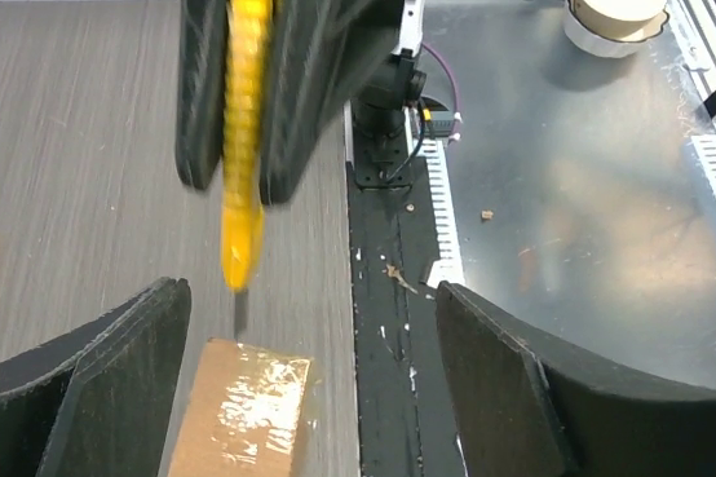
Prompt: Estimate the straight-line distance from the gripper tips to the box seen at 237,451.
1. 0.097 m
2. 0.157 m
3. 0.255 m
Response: 2. 0.157 m

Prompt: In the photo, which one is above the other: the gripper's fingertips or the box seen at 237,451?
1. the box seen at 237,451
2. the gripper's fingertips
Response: 2. the gripper's fingertips

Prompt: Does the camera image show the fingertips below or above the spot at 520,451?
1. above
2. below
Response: 1. above

